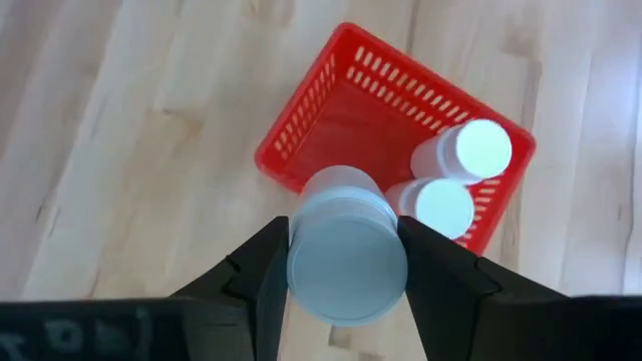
Fingertips to the basket at (341, 111): how far? A rough figure will do.
The Euclidean distance from the gripper fingertips to the basket at (341, 111) is 17 cm.

